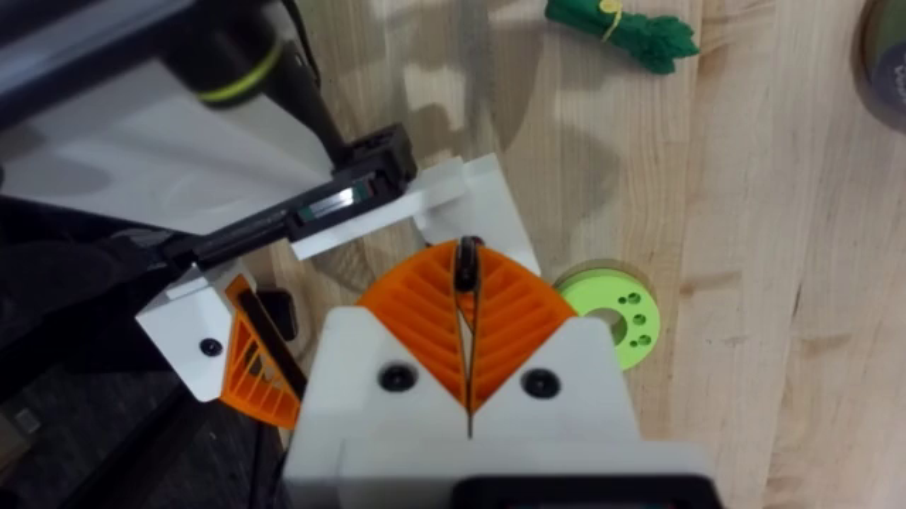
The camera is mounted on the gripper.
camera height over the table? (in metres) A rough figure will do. It's 0.38 metres up.
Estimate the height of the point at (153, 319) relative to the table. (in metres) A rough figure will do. Its height is 0.19 metres.
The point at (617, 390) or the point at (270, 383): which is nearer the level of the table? It's the point at (270, 383).
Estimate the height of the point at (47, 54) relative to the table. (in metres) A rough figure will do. It's 0.30 metres up.
